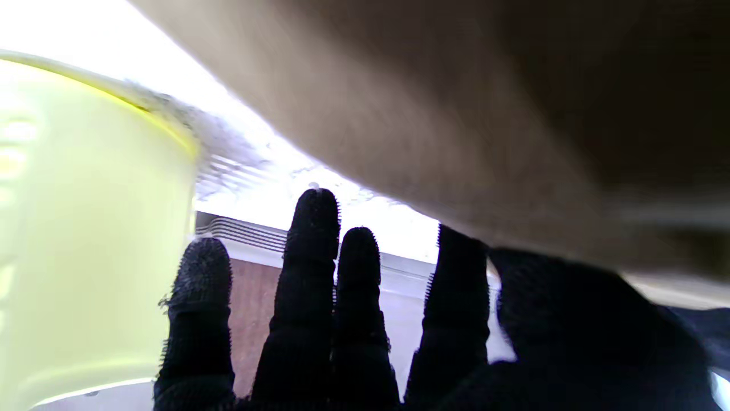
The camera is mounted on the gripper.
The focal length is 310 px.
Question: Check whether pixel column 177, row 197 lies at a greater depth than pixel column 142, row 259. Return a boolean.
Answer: true

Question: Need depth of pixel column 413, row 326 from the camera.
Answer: 28.0 inches

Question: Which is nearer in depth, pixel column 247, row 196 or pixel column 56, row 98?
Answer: pixel column 56, row 98

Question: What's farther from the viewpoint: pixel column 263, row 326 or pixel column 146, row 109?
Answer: pixel column 263, row 326

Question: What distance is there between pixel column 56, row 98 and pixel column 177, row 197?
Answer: 3.3 inches

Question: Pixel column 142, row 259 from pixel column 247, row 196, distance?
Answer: 7.3 inches

